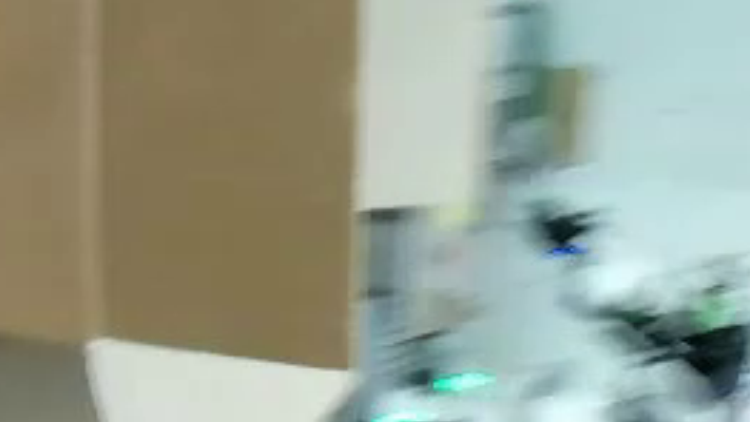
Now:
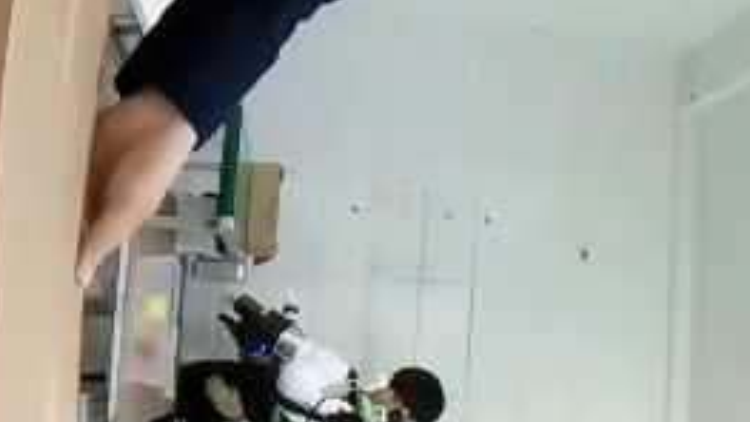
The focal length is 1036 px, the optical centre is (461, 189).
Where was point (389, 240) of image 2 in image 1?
[707, 141]
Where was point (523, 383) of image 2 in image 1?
out of view
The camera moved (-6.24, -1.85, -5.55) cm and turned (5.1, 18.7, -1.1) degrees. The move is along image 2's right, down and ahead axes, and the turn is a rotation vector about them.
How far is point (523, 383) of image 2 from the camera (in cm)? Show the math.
Same point in image 1: out of view, so can't triangulate
Depth ≈ 333.3 cm
